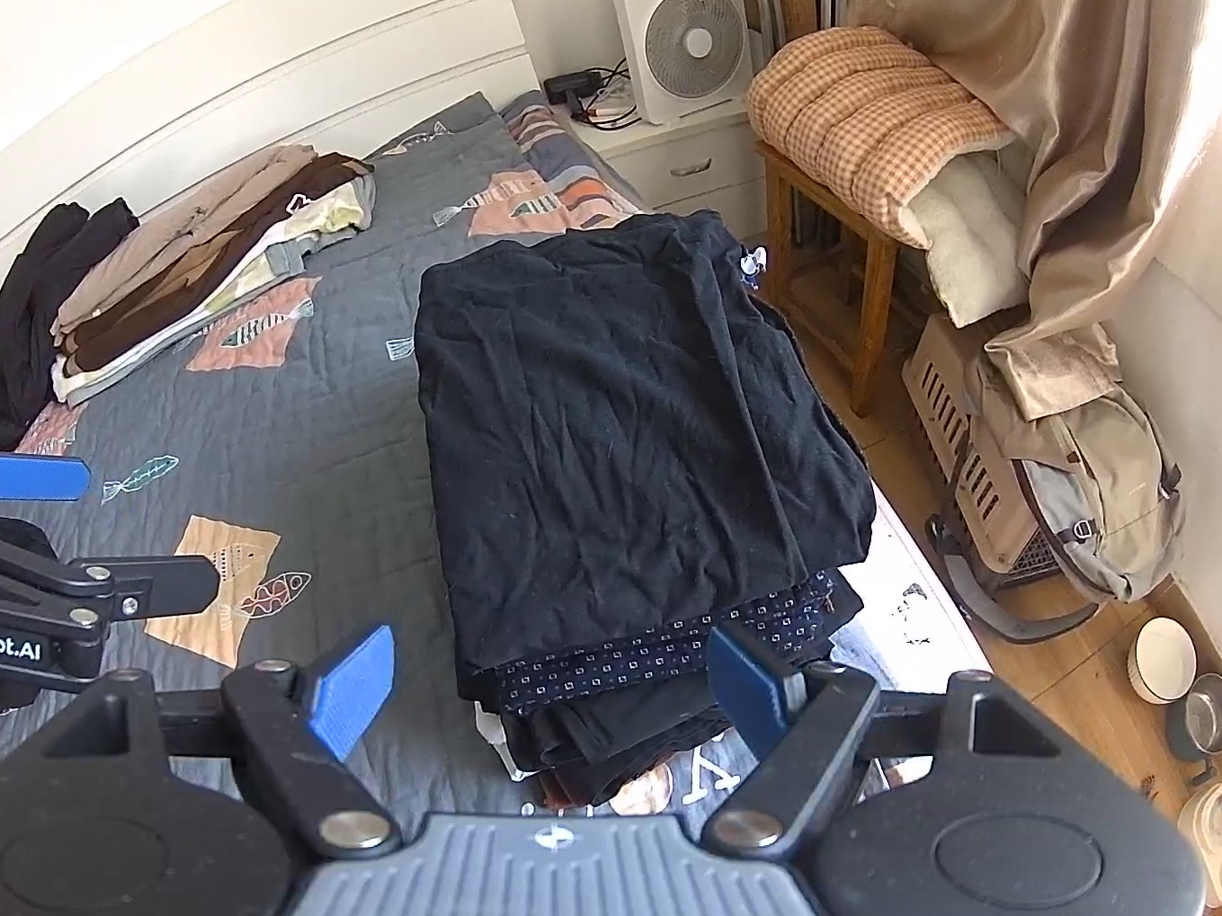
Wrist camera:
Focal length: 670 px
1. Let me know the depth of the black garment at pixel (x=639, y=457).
42.5 cm
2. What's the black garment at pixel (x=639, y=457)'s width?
26.3 cm
